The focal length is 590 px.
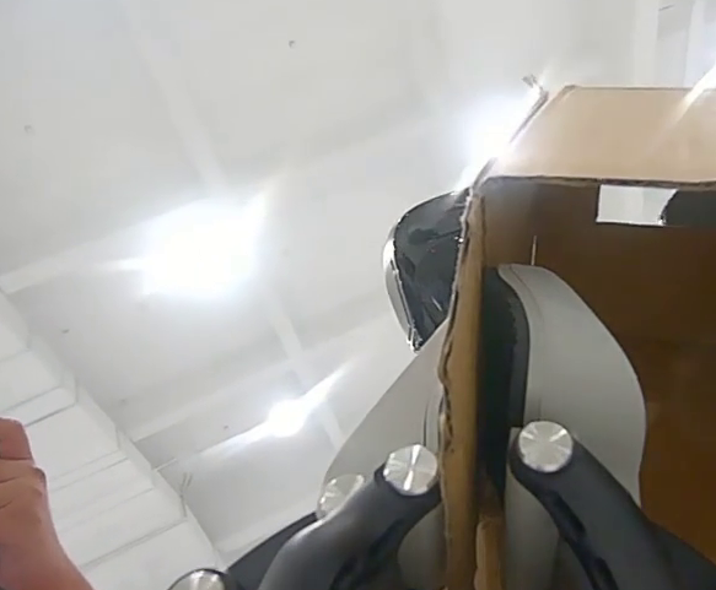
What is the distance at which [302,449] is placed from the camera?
5147 millimetres

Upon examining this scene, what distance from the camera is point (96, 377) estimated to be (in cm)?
472.0

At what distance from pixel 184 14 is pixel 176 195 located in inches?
44.29

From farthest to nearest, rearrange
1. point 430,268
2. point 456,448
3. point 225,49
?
point 225,49, point 430,268, point 456,448

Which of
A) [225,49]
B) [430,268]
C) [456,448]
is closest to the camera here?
[456,448]

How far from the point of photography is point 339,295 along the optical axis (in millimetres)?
4507

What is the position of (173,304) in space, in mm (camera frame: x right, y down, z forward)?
(-1275, 62, 4476)

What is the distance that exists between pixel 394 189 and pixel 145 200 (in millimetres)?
1674

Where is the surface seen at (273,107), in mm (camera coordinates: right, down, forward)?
(-495, -1209, 3873)

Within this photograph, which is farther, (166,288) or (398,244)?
(166,288)

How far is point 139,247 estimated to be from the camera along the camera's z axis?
4.253 metres

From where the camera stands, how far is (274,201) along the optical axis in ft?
13.644

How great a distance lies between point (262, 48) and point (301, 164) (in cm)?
75.4

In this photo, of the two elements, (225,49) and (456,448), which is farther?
(225,49)

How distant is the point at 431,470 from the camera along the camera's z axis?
8.5 cm

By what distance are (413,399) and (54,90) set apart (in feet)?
13.996

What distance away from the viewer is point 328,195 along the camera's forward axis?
163.29 inches

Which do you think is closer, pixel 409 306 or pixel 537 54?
pixel 409 306

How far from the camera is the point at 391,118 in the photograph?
12.883 feet

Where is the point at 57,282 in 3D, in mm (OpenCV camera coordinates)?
(-2025, -91, 4346)

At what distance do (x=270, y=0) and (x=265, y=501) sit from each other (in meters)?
4.024

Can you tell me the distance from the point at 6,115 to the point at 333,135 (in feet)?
6.505

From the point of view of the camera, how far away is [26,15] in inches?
140.36
